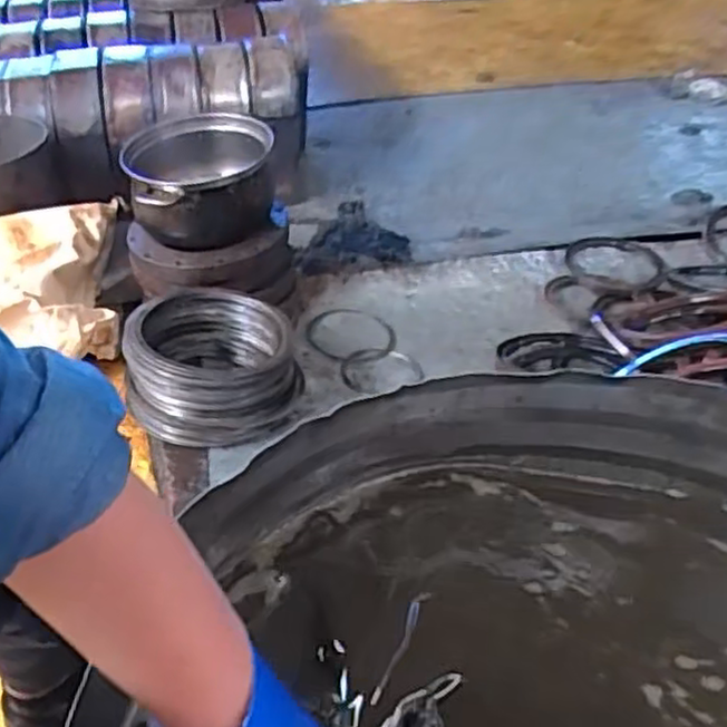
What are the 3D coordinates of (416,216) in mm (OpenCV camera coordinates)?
(95, -305, 1708)

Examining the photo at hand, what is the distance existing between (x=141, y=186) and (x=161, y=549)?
883mm

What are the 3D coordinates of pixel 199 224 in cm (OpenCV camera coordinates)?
(-24.6, -20.5, 114.8)

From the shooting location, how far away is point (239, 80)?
161.6 cm

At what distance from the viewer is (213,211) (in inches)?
45.22

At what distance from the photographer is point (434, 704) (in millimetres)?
518

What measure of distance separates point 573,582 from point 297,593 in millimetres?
191

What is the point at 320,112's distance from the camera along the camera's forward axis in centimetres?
227.0

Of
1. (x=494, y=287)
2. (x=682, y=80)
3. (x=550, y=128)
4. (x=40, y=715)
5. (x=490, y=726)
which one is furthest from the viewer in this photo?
(x=682, y=80)

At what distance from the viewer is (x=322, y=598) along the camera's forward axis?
57.3cm

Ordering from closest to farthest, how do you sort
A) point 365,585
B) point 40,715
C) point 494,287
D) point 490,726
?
point 490,726
point 365,585
point 40,715
point 494,287

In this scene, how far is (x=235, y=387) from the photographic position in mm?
998

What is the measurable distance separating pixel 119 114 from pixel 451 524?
130.2 centimetres

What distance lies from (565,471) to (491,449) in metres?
0.064

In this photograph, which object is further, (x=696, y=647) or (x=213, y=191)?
(x=213, y=191)

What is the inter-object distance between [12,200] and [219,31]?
809 millimetres

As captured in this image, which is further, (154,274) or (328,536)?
(154,274)

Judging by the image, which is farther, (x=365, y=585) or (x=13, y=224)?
(x=13, y=224)

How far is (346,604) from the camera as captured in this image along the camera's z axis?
572mm

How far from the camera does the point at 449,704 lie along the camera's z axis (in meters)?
0.521

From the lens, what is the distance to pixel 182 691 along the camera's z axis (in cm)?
34.7

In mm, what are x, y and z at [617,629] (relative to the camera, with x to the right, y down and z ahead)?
(159, 174, 563)

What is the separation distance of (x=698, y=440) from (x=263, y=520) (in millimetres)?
325
